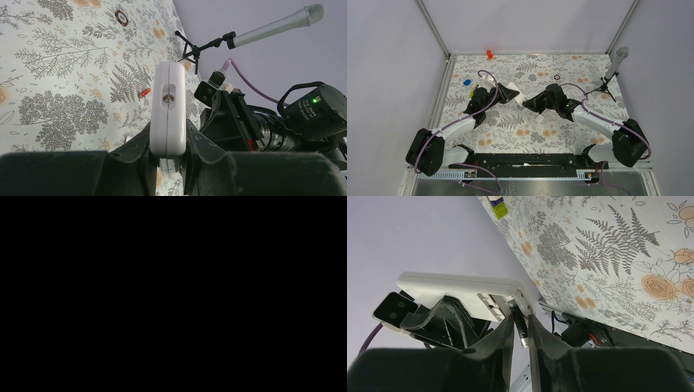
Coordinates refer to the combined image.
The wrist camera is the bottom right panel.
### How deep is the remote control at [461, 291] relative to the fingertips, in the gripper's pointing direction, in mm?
10 millimeters

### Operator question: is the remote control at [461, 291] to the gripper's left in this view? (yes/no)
yes

